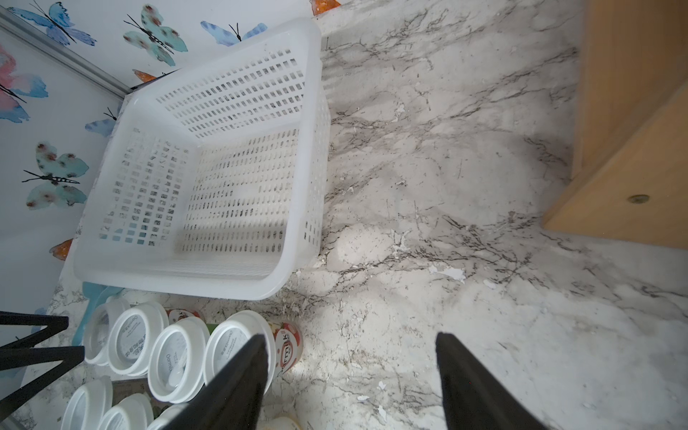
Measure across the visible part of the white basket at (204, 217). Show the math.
Actual size ≈ 26.4 cm
Opposite edges: (193, 295), (214, 60)
Size in the image = sqrt((214 - 193)^2 + (295 - 60)^2) = 236 px
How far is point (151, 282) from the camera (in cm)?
24.1
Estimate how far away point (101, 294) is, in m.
0.41
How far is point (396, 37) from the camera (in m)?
0.33
